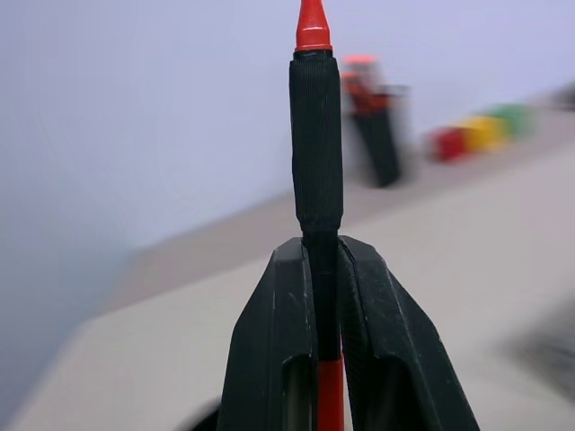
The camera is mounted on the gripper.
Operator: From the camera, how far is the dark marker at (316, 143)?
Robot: It's about 9.2cm away.
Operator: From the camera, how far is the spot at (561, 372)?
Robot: It's about 21.0cm away.
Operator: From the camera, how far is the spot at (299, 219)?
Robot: It's about 9.7cm away.
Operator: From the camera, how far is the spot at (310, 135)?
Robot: It's about 9.2cm away.
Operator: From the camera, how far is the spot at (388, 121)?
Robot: It's about 50.4cm away.
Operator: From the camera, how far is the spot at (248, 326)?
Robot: It's about 6.7cm away.
